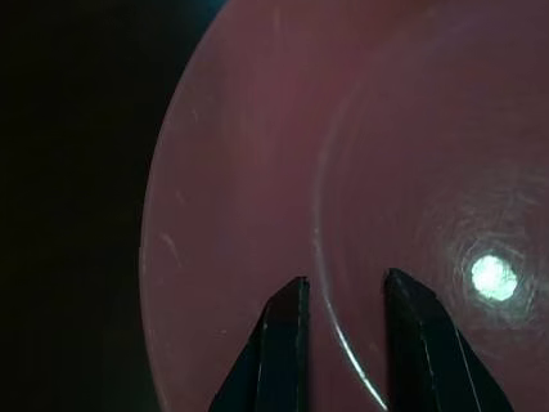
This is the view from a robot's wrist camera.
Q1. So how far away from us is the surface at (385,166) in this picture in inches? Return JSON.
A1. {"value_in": 4.7}

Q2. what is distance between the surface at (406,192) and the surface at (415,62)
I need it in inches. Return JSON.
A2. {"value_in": 1.3}

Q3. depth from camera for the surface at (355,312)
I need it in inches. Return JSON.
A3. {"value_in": 4.5}

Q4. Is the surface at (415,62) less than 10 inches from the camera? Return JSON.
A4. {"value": true}

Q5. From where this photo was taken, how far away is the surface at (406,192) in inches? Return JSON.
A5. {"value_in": 4.6}

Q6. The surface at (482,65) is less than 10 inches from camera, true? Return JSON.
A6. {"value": true}

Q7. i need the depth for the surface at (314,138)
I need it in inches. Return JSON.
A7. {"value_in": 4.9}

